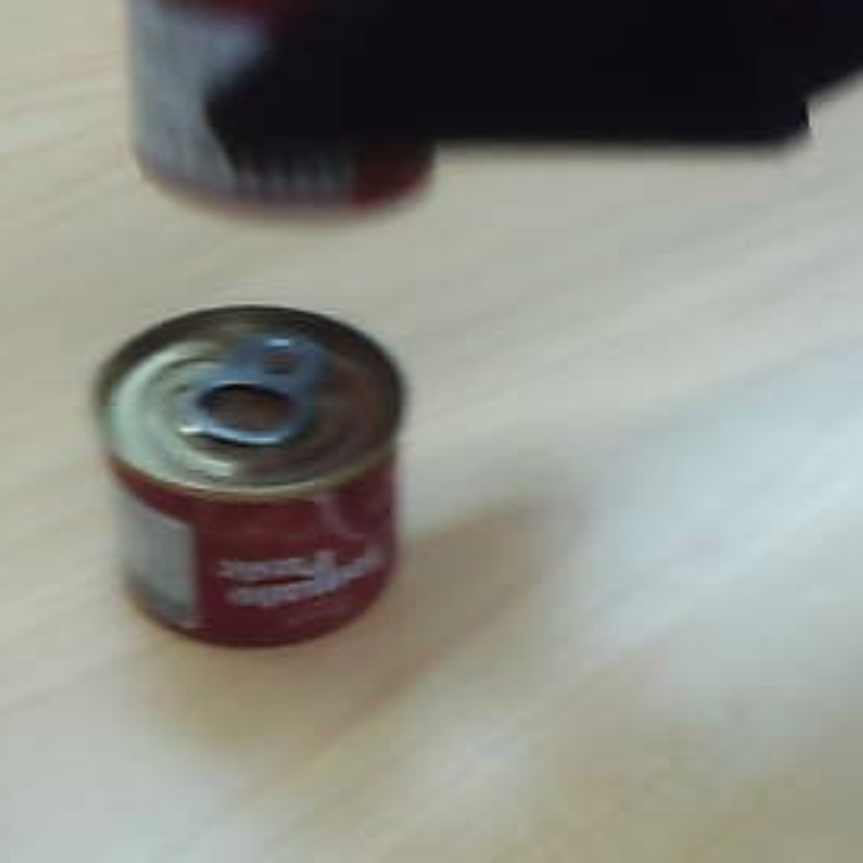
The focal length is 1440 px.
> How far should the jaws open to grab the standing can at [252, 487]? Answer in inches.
1.9 in
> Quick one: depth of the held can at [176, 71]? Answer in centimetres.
22.6 cm
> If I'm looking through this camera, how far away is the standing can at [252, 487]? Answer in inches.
9.3 in
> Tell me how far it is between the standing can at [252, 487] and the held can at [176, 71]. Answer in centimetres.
6.6 cm
